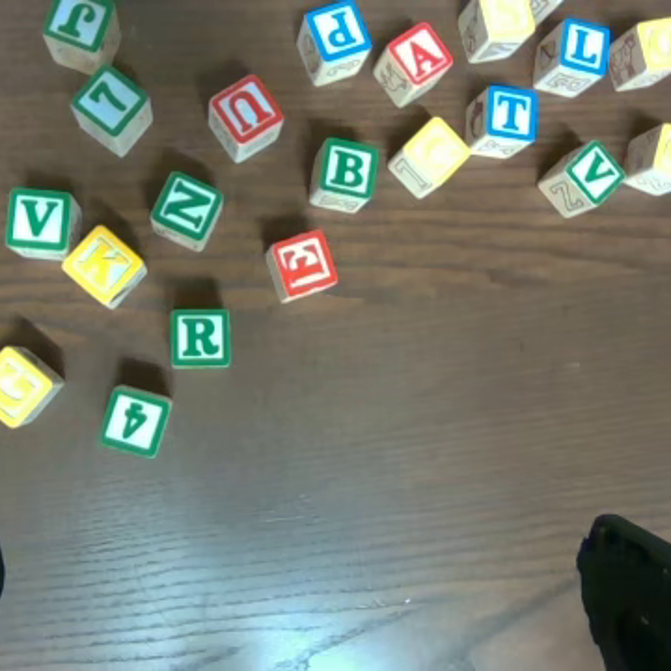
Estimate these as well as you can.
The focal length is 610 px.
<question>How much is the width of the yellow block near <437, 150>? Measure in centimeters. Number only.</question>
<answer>2.9</answer>
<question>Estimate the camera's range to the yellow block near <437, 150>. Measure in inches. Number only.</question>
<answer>13.3</answer>
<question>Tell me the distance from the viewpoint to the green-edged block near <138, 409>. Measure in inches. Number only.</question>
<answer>12.1</answer>
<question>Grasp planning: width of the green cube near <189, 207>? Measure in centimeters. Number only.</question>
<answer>3.2</answer>
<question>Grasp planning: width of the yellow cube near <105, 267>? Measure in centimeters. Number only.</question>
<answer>3.4</answer>
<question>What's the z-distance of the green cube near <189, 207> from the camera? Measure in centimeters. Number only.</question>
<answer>31.5</answer>
